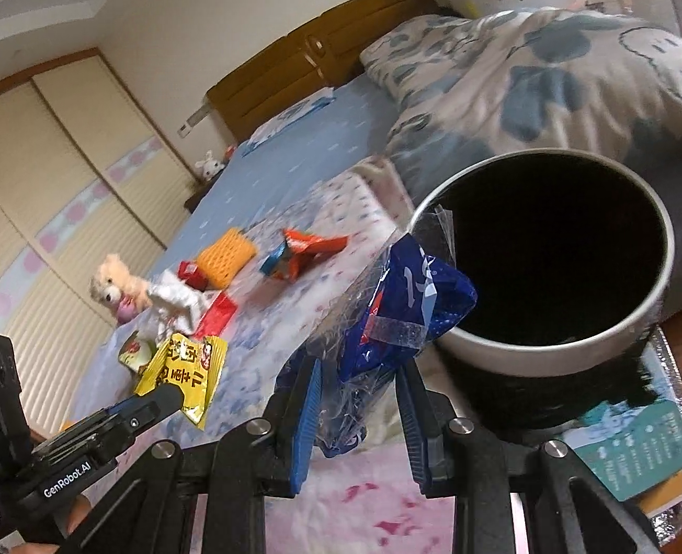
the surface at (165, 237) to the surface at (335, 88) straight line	159.6 cm.
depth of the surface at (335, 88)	196.5 cm.
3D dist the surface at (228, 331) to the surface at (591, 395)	34.4 cm.
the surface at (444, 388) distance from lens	16.8 cm.
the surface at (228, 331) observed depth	34.6 cm.
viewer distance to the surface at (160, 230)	204.7 cm.
